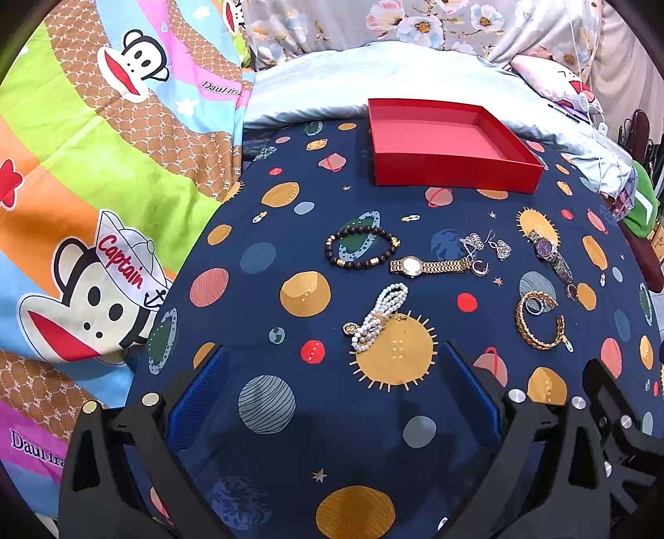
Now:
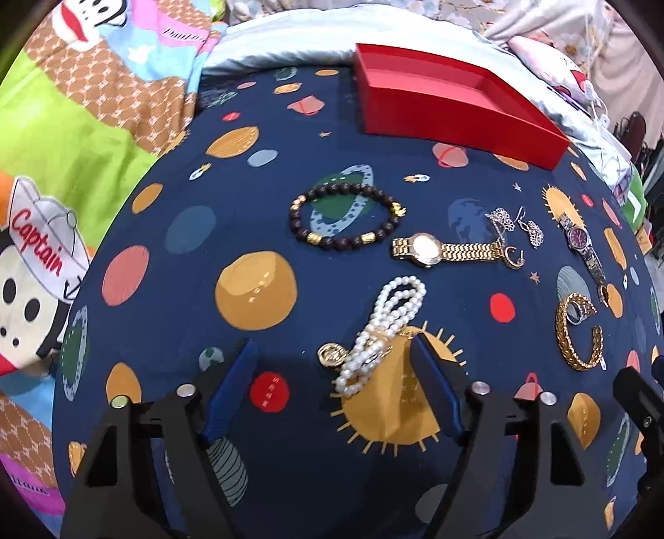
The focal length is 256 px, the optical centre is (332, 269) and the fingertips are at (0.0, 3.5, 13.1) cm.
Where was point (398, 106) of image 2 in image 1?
[399, 164]
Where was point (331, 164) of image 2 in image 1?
[351, 211]
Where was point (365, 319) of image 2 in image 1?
[370, 308]
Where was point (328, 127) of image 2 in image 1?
[349, 182]
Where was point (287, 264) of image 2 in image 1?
[324, 279]
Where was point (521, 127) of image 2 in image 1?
[496, 165]
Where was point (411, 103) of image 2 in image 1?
[408, 161]
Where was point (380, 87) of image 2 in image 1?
[383, 152]
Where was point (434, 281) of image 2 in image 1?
[417, 285]
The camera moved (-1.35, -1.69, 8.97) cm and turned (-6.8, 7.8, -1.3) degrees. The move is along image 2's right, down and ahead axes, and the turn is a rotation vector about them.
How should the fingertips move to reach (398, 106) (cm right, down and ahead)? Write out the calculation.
Same point in image 1: (399, 164)
Lens distortion: too large to triangulate
Estimated depth ≈ 18.0 cm
Right of the camera ≈ 5.6 cm
Down from the camera ≈ -13.8 cm
From the fingertips = (right, down, depth) − fingertips = (5.6, -13.8, 18.0) − (0.0, 3.5, 13.1) = (5.6, -17.3, 4.9) cm
Would the fingertips close on that exact spot? no
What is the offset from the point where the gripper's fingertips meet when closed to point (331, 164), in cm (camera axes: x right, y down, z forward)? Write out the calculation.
Same point in image 1: (351, 211)
Lens distortion: too large to triangulate
Estimated depth ≈ 18.6 cm
Right of the camera ≈ -0.1 cm
Down from the camera ≈ -8.1 cm
From the fingertips = (right, down, depth) − fingertips = (-0.1, -8.1, 18.6) − (0.0, 3.5, 13.1) = (-0.1, -11.6, 5.5) cm
Would the fingertips close on that exact spot? no
